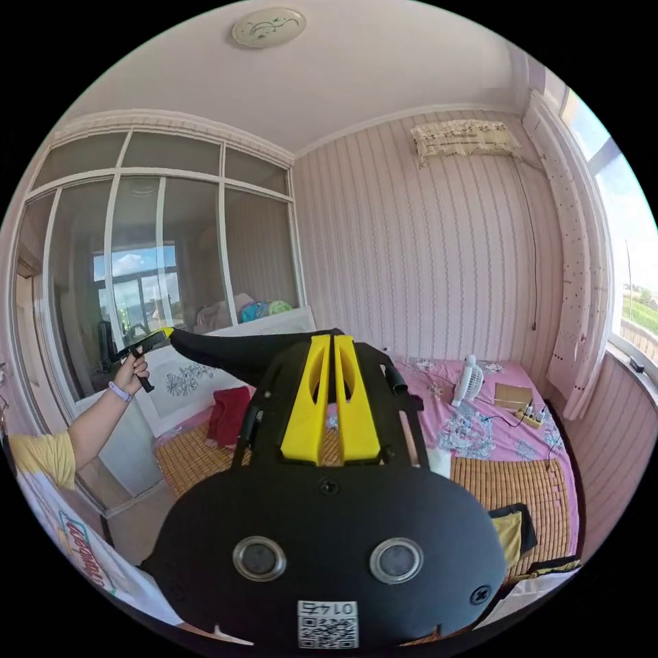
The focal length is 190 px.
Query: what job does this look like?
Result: It looks like work around a bed with clothes and other items on it, maybe tidying, but the exact task isn't clear.
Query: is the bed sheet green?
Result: No, the sheet is pink.
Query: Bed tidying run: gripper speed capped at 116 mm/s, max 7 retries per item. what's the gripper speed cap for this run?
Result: The gripper speed is capped at 116 mm/s.
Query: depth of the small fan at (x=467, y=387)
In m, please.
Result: 0.96
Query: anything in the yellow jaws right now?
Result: No, the jaws look closed with nothing between them.
